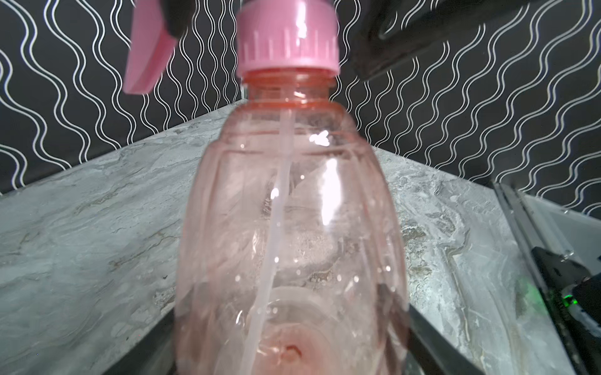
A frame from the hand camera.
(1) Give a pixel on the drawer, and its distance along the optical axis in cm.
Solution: No drawer in view, so I can't say.
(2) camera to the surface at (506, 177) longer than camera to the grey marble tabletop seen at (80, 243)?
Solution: yep
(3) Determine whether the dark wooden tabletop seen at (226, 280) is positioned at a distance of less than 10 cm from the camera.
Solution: I don't see a dark wooden tabletop.
